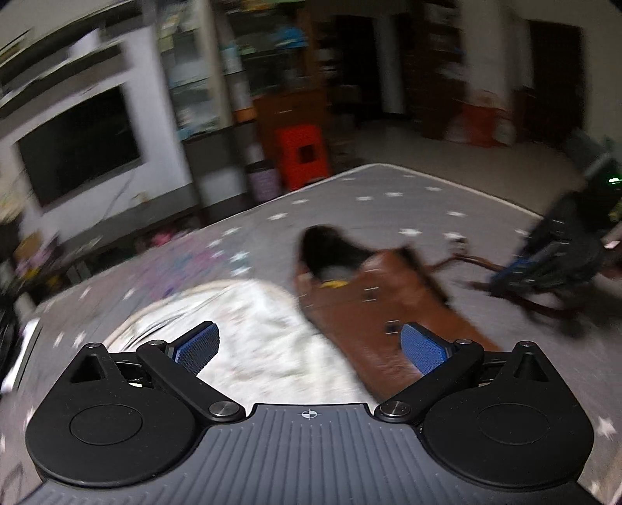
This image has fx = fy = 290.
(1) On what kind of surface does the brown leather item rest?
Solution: A grey surface with white stars
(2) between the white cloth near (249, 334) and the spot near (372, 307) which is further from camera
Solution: the white cloth
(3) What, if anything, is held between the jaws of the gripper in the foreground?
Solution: Nothing
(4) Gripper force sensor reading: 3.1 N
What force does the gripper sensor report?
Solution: 3.1 N
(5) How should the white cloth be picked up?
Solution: Pinch a fold and lift gently
